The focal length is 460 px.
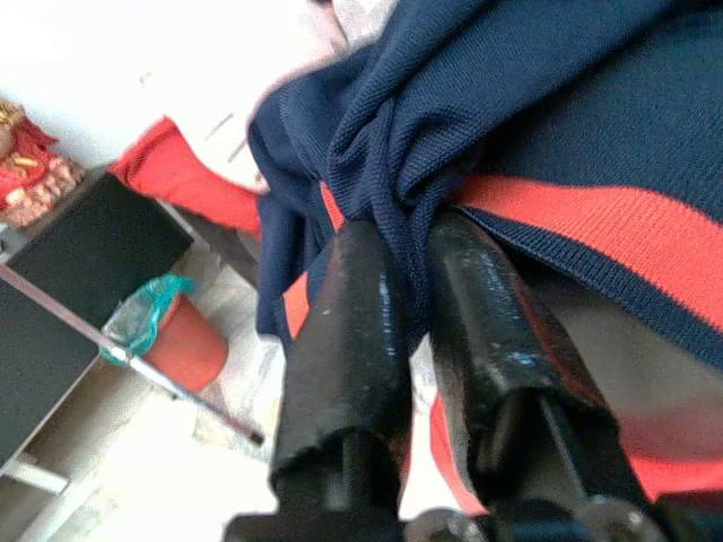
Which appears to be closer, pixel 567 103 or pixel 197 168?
pixel 567 103

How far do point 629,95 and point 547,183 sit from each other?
20mm

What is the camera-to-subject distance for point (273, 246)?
154 mm

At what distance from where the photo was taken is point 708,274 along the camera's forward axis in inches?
2.53

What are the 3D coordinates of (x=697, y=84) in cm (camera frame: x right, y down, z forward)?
(5.4, -2.9, 7.3)

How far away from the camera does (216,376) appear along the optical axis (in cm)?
110.9

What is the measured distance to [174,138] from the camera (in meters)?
0.780

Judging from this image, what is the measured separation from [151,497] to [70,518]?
0.278m

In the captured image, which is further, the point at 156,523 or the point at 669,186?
the point at 156,523

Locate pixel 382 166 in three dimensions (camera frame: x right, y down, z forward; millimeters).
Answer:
(4, -18, 83)

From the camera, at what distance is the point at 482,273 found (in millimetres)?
68

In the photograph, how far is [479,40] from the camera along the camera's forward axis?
80 mm

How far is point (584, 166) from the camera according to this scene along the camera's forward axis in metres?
0.080

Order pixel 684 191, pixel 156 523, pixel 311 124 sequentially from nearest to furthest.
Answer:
pixel 684 191 < pixel 311 124 < pixel 156 523

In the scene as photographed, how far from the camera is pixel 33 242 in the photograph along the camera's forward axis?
91.3cm

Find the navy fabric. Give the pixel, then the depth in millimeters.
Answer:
[451, 125], 80 millimeters

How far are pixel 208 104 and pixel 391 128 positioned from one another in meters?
0.740
